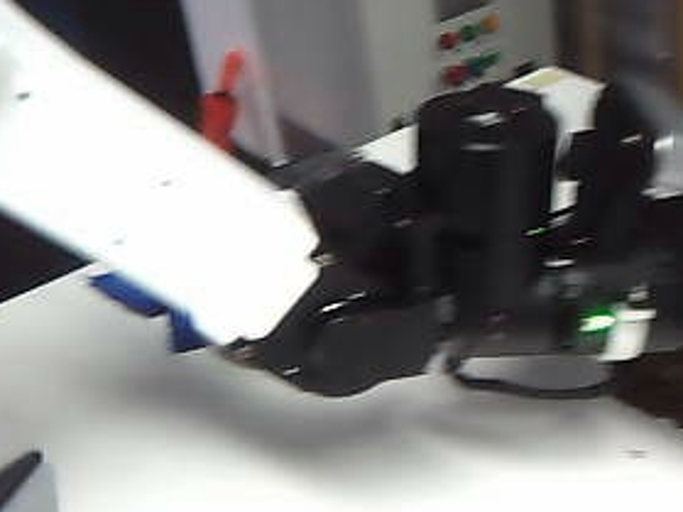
Depth of point (x=380, y=91) from the viewer, in millimetres? Just the number.
=> 2091
What depth does the camera see point (x=292, y=25) at, in millimetres? Just the number.
=> 2204
What's the depth to point (x=214, y=111), in millimetres? Just the number.
=> 2508
Point (x=402, y=202) or point (x=436, y=464): which one is nearer the camera?
=> point (x=402, y=202)
distance camera point (x=471, y=116)
Measure in millimetres. Just the number.
=> 462
Checking: how far is point (x=623, y=192) from my camera right now, in millimetres? Just the number.
=> 477
